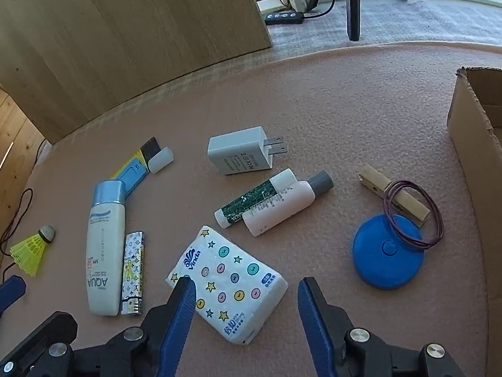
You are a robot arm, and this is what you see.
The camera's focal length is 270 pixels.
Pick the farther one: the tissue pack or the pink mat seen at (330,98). the pink mat
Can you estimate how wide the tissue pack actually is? roughly 0.053 meters
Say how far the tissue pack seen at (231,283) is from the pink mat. roughly 0.197 meters
